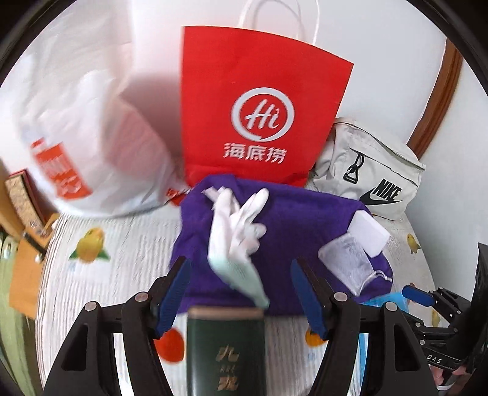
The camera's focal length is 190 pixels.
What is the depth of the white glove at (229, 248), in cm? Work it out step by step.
True size ~ 6.7 cm
Edge pixels: (208, 248), (258, 248)
Apparent size = 258 - 208 = 50 px
Distance = focal length * true size / apparent size = 190 * 6.7 / 50 = 25.5 cm
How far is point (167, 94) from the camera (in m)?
0.280
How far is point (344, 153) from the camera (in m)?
0.325
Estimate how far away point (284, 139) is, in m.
0.263
